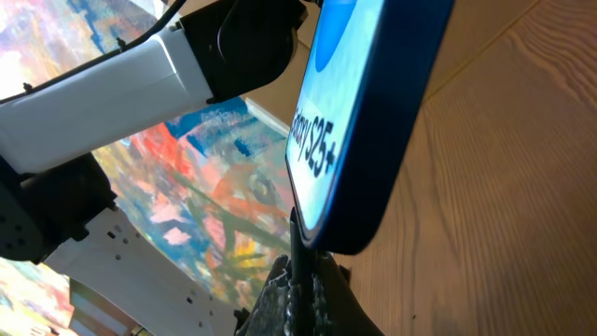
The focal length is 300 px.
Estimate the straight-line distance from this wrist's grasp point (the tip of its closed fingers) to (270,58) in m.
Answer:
0.141

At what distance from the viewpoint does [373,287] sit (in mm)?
443

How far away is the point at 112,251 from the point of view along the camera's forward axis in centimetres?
27.9

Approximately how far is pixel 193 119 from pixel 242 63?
764 mm

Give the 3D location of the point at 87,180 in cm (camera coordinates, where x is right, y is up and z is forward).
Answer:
(-19.6, -1.3, 28.2)

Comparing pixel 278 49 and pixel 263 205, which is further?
pixel 263 205

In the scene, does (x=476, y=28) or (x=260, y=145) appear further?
(x=260, y=145)

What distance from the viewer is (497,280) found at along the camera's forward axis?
0.290 meters

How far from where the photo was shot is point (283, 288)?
0.242 feet

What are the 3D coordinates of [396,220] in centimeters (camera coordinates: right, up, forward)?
(16.6, -8.9, 49.5)

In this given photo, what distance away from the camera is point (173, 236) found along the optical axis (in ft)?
4.234

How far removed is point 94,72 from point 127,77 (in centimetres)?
2.3

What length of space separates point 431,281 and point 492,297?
7.9 cm

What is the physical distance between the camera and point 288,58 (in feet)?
0.630

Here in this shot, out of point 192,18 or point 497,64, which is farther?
point 497,64

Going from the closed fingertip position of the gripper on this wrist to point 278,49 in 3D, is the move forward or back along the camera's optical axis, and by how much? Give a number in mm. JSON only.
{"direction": "forward", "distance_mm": 93}

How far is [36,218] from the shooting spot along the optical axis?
0.240m

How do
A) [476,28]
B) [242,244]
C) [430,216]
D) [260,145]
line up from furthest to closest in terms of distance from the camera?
[242,244] > [260,145] > [476,28] > [430,216]

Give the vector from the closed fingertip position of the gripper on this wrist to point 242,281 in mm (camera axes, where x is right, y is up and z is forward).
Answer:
(-236, -481, 1261)

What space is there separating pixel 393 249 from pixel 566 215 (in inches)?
8.84

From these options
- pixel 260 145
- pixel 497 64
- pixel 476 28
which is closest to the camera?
pixel 497 64

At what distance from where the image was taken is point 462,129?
49.2 centimetres

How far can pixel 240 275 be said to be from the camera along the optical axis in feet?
4.386

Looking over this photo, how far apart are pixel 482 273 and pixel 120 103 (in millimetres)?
362

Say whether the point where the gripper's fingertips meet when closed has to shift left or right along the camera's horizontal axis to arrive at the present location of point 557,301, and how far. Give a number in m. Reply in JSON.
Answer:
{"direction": "right", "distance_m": 0.209}

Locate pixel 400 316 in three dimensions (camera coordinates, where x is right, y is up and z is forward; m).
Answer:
(0.128, -0.184, 0.367)

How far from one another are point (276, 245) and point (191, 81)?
3.329ft
